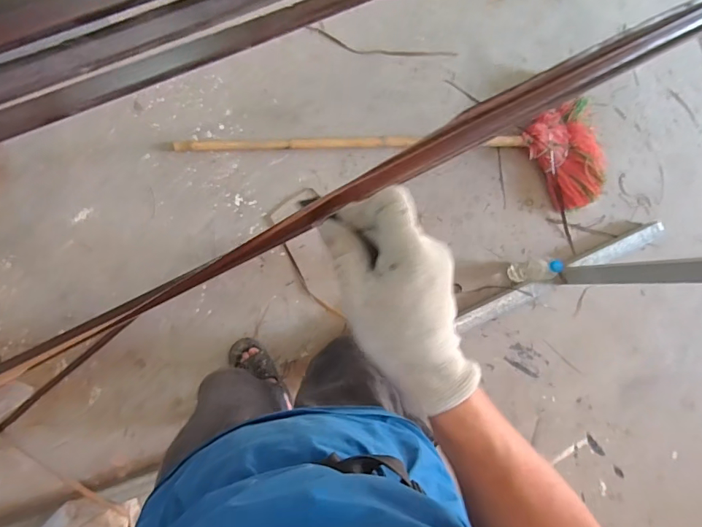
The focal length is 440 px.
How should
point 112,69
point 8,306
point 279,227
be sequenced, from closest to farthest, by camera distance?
point 279,227 → point 112,69 → point 8,306

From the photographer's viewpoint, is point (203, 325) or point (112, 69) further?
point (203, 325)

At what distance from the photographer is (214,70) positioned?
118.8cm

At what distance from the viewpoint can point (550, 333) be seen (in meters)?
1.331

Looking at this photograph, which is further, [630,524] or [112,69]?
[630,524]

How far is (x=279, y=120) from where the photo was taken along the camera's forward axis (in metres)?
1.282

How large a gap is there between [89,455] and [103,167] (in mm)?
745

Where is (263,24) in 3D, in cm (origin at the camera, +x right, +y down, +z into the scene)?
(-7.5, -20.5, 37.9)

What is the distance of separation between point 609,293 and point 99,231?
4.899ft

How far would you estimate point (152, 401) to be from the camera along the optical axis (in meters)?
1.176

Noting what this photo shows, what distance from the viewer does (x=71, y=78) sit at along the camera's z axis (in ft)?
1.126

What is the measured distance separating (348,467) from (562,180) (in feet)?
4.042

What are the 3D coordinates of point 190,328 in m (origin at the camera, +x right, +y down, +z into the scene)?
(-0.435, 0.177, 1.193)

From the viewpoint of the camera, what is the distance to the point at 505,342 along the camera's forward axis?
4.274 feet

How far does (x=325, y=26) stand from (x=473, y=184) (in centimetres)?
63.3

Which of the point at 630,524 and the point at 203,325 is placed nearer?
the point at 203,325

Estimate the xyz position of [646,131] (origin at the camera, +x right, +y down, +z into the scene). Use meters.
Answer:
(0.952, -0.427, 1.422)

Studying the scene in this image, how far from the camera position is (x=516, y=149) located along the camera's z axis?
1.332m

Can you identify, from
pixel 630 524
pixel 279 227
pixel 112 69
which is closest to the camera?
pixel 279 227

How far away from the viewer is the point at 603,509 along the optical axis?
1330mm

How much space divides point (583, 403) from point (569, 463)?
185 mm

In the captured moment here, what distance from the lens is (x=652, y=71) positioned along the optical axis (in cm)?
136.5

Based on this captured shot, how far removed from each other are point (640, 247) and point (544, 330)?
0.405 metres
